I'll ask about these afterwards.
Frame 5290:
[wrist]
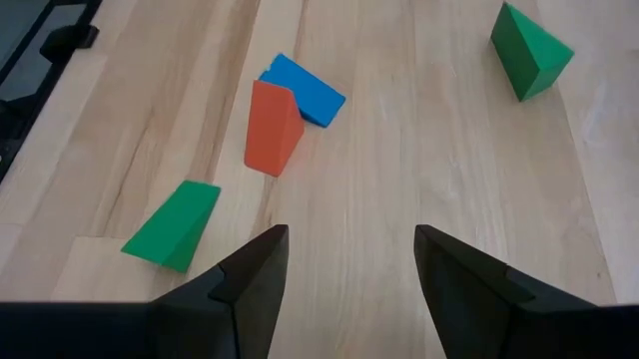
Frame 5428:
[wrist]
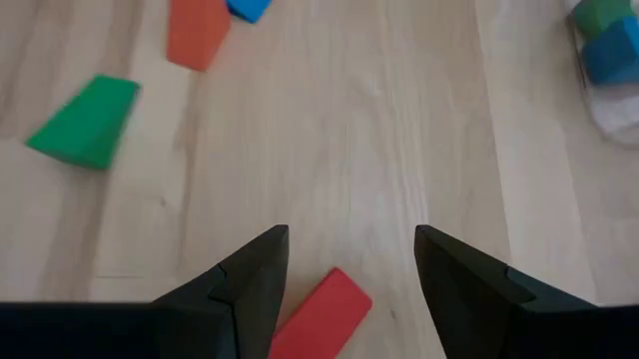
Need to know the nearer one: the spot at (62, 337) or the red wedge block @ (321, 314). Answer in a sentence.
Of the spot at (62, 337) and the red wedge block @ (321, 314), the camera is closer to the spot at (62, 337).
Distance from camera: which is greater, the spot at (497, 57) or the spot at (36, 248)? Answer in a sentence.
When the spot at (497, 57) and the spot at (36, 248) are compared by camera distance, the farther is the spot at (497, 57).
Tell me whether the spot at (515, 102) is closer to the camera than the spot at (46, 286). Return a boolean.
false
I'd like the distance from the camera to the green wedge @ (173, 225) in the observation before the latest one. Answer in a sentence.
The green wedge @ (173, 225) in the observation before the latest one has a depth from the camera of 201mm.
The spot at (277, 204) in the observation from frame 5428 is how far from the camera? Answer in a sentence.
Seen from the camera, the spot at (277, 204) in the observation from frame 5428 lies at a depth of 186mm.
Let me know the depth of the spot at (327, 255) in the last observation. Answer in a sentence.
Seen from the camera, the spot at (327, 255) in the last observation lies at a depth of 179mm.
